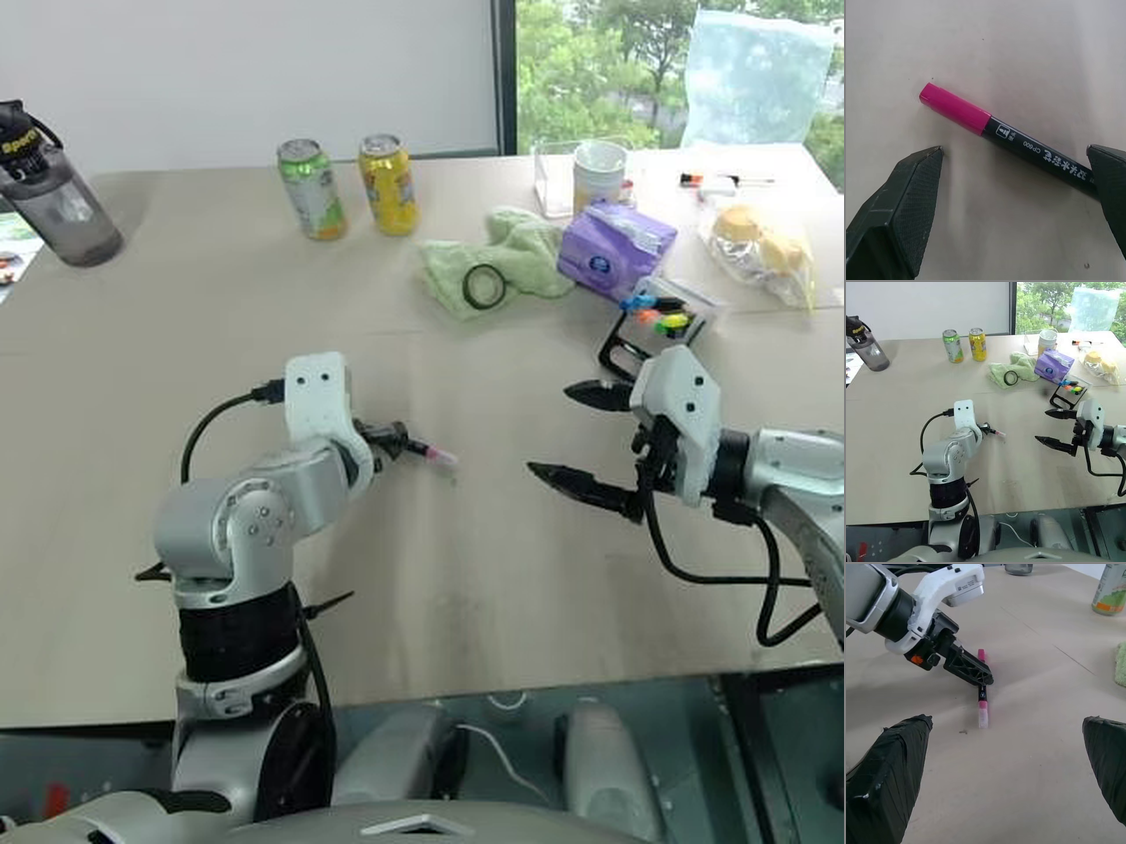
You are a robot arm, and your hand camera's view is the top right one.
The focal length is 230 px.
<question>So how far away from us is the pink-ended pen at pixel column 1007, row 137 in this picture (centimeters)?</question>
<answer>About 9.9 cm.</answer>
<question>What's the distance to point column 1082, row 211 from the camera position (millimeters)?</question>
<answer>Approximately 99 mm.</answer>
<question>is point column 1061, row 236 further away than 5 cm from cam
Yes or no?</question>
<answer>yes</answer>
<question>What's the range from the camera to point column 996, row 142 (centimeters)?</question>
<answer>Its depth is about 10.0 cm.</answer>
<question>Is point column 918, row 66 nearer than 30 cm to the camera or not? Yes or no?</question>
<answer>yes</answer>
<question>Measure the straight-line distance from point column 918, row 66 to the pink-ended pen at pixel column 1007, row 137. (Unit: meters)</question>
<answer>About 0.056 m, straight-line.</answer>
